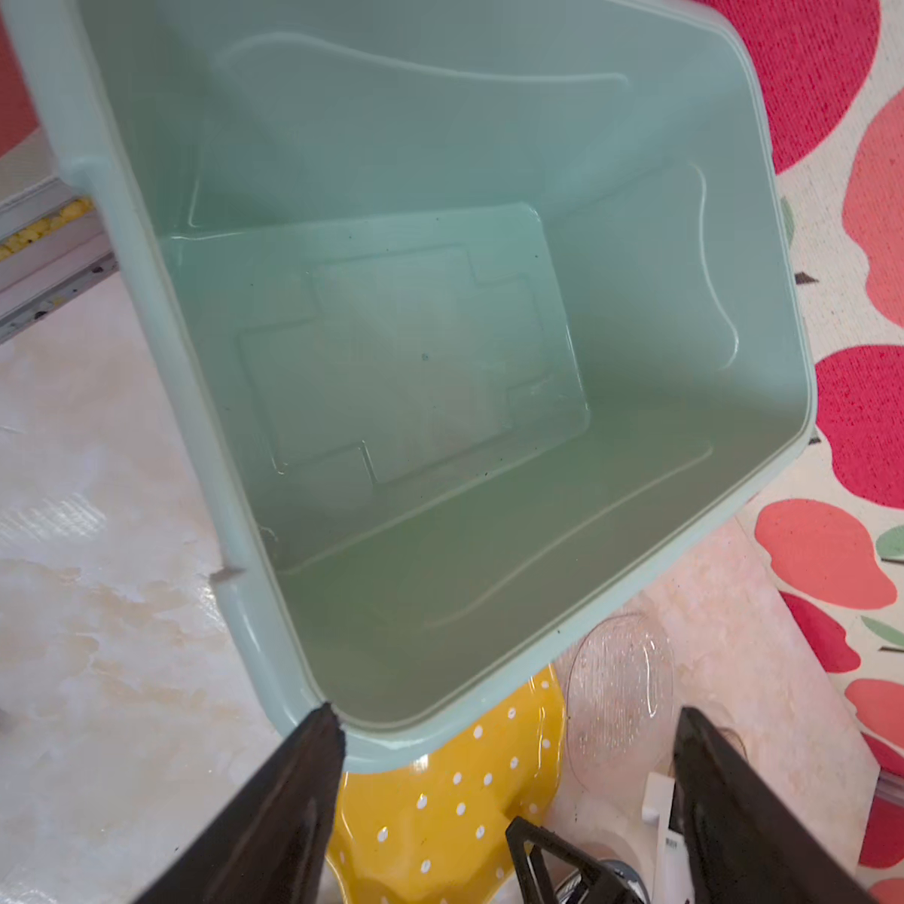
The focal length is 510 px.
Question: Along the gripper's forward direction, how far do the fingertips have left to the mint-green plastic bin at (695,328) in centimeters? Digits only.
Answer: 31.4

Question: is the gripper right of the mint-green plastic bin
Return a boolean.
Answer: False

